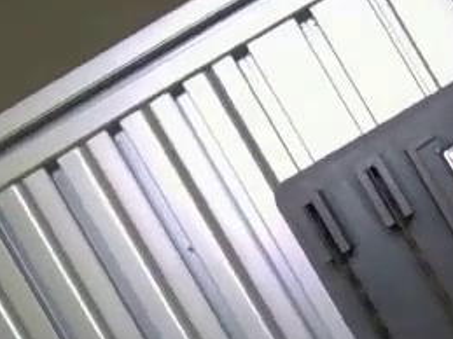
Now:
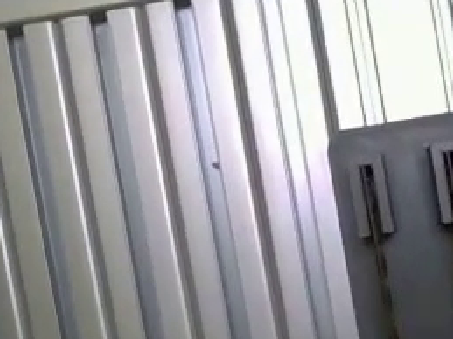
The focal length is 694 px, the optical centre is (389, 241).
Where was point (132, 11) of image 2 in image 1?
[76, 151]
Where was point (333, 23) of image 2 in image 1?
[241, 98]
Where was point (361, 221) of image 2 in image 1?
[320, 250]
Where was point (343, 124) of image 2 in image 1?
[281, 177]
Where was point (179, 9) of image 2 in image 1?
[114, 135]
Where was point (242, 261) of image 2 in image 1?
[240, 319]
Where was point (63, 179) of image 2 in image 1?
[71, 307]
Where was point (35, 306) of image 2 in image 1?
out of view
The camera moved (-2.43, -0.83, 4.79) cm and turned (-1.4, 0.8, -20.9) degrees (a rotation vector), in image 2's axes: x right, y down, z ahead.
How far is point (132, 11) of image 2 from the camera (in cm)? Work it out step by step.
Same point in image 1: (76, 151)
Lens distortion: small
Without the rotation = (76, 151) rotated by (1.4, -0.8, 20.9) degrees = (119, 25)
Disparity in y = 25 - 11 = 14 px
Pixels from centre = 25 - 241 = -216 px
Depth = (focal length × move down - pixels from centre × move ahead) / disparity = (694 × (-0.83) - (-216) × 4.79) / 14 = (-576.02 - (-1034.64)) / 14 = 458.62 / 14 = 32.8 cm
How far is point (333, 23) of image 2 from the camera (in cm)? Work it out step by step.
Same point in image 1: (241, 98)
Lens distortion: small
Without the rotation = (241, 98) rotated by (1.4, -0.8, 20.9) degrees = (295, 35)
Disparity in x = 295 - 333 = -38 px
Pixels from centre = 295 - 389 = -94 px
Depth = (focal length × move right - pixels from centre × move ahead) / disparity = (694 × (-2.43) - (-94) × 4.79) / (-38) = (-1686.42 - (-450.26)) / (-38) = -1236.16 / (-38) = 32.5 cm
